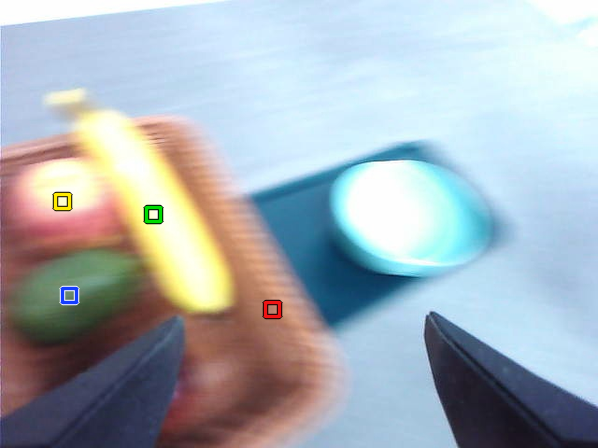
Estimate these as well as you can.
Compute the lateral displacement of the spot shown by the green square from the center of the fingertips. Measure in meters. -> left by 0.120 m
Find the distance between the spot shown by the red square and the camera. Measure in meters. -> around 0.307 m
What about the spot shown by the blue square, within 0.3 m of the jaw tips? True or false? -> true
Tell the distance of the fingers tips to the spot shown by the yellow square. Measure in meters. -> around 0.250 m
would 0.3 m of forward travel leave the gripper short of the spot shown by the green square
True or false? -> false
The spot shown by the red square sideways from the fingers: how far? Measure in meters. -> left by 0.025 m
